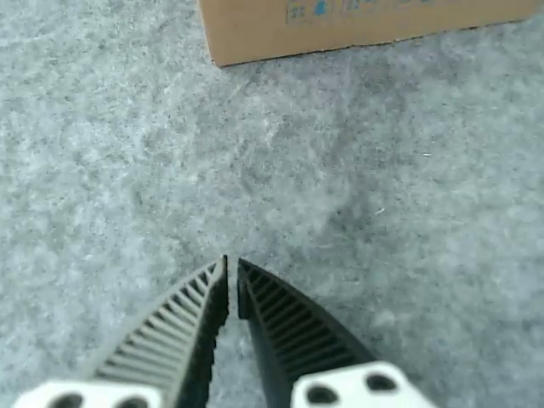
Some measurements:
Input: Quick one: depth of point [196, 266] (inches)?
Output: Roughly 5.8 in.
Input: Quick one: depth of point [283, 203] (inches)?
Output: Roughly 5.9 in.
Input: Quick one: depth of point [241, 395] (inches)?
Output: Roughly 5.5 in.
